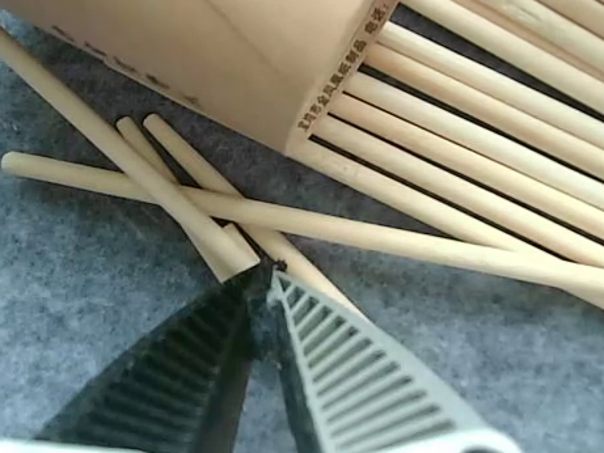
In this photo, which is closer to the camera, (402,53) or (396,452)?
(396,452)

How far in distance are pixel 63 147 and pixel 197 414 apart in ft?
0.27

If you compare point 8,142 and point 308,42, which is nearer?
point 308,42

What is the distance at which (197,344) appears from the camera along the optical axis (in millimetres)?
106

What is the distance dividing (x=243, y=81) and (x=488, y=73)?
6.6 cm

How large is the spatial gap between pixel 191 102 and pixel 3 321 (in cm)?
7.8

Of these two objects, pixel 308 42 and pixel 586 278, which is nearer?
pixel 308 42

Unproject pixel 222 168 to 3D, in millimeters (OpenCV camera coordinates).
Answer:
(-19, -14, 142)

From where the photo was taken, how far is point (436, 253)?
0.13 m

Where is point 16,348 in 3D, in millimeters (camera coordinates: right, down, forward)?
(-68, 29, 142)

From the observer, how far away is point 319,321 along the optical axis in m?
0.11

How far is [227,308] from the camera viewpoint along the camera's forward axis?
11.7 centimetres

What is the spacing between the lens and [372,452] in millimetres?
81

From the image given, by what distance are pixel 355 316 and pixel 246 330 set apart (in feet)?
0.07

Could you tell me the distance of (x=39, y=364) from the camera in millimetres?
141

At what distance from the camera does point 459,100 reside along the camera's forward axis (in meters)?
0.13

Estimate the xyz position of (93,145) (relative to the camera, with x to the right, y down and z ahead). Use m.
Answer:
(-0.051, -0.020, 0.143)

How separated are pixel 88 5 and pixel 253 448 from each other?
0.10m

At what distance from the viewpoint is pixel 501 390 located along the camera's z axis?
13.5 cm

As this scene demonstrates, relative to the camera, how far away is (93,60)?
145 mm

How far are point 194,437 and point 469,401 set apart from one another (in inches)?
2.83
